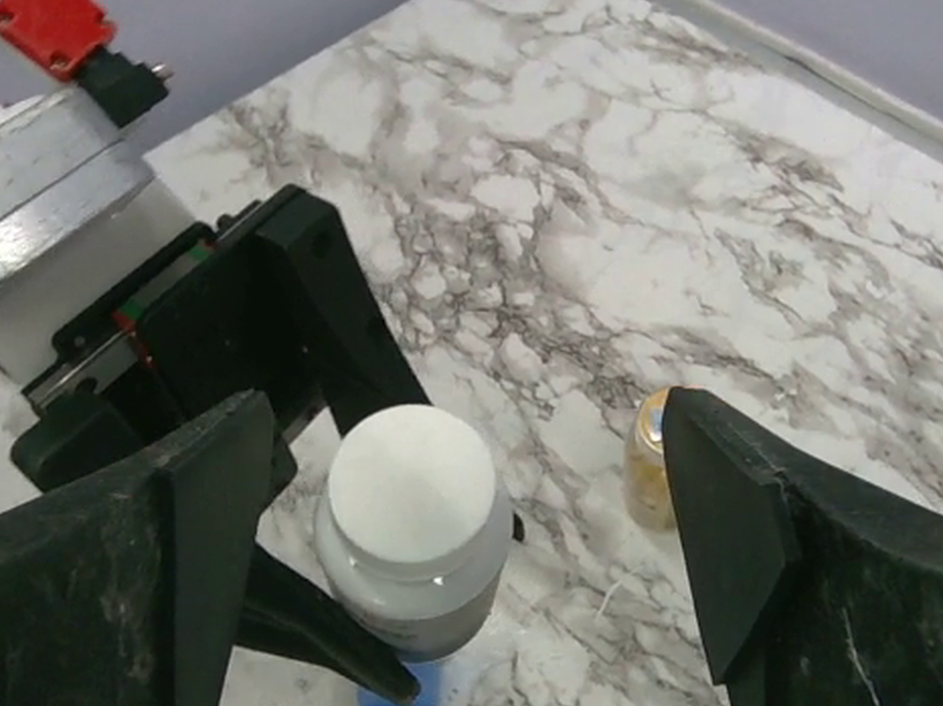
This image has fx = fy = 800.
> Check whether the end effector's approach axis comes within 2 cm of the white cap.
No
